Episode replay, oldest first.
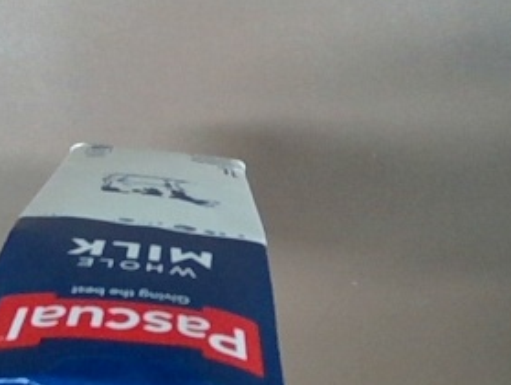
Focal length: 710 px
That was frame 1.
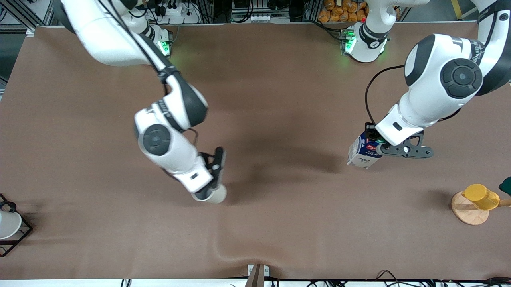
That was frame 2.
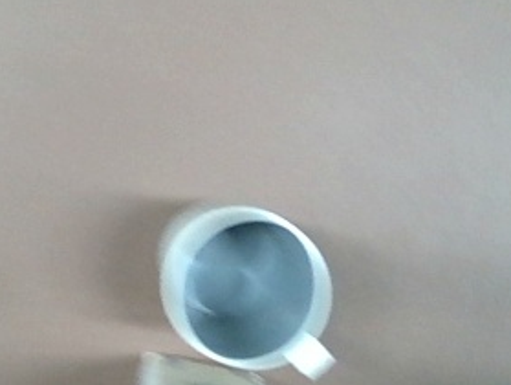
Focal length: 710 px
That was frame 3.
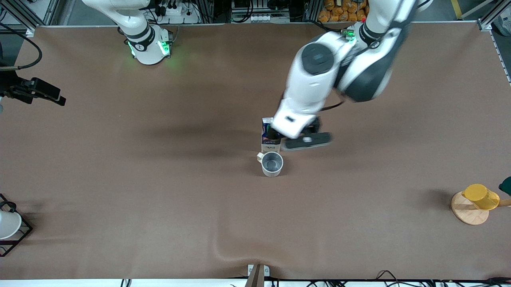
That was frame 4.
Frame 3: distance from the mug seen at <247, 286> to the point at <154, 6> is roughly 187 mm
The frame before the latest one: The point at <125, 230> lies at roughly 444 mm from the camera.
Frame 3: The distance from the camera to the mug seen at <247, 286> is 459 mm.
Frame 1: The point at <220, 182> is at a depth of 228 mm.
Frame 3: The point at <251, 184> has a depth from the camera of 457 mm.
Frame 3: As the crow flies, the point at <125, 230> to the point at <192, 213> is 44 mm.
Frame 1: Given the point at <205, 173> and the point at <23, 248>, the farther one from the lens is the point at <205, 173>.
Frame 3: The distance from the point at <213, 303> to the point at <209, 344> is 73 mm.
